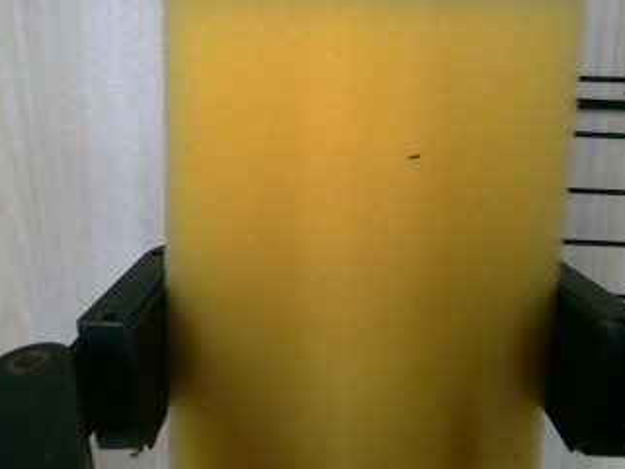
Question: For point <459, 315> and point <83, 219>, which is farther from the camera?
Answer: point <83, 219>

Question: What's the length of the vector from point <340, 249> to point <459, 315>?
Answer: 2.0 cm

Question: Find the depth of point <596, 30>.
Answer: 16.7 cm

